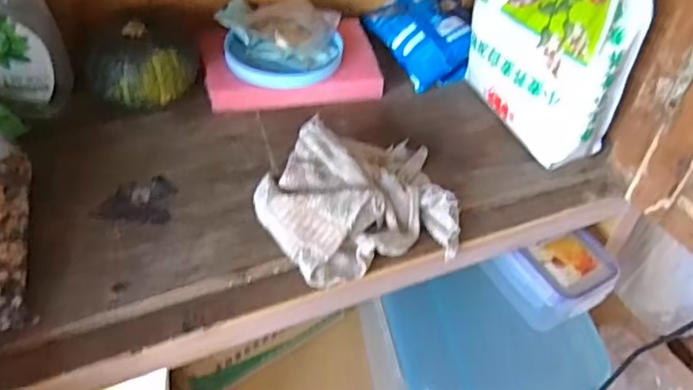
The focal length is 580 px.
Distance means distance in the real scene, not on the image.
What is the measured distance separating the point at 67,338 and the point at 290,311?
0.148 m

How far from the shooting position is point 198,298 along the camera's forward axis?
0.428 m

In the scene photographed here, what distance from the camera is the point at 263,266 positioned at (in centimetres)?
45.0

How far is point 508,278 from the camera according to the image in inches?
21.48

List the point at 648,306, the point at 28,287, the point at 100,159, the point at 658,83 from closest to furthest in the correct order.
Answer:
the point at 28,287, the point at 658,83, the point at 100,159, the point at 648,306

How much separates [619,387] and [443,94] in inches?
36.10

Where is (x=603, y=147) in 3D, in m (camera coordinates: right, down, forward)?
(0.249, -0.047, 0.553)

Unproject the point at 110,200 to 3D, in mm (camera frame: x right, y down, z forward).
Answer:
(-198, 4, 499)

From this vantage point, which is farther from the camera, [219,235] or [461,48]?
[461,48]

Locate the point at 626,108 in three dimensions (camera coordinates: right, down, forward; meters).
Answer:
(0.256, -0.079, 0.520)

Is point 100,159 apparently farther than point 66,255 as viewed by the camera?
Yes

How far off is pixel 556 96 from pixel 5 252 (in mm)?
458

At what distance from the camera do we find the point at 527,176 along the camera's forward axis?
53.9 centimetres

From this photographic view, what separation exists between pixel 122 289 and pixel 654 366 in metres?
1.170

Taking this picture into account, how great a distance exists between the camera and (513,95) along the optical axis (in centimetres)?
55.3

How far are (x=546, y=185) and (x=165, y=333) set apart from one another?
1.133ft

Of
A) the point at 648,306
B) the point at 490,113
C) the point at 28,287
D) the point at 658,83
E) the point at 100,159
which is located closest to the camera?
the point at 28,287

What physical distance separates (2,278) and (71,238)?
63 mm

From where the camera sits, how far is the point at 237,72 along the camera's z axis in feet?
1.949

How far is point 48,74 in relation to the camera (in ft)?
1.744

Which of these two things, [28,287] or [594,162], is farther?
[594,162]

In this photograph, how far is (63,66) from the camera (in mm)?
551

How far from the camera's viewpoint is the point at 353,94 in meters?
0.601
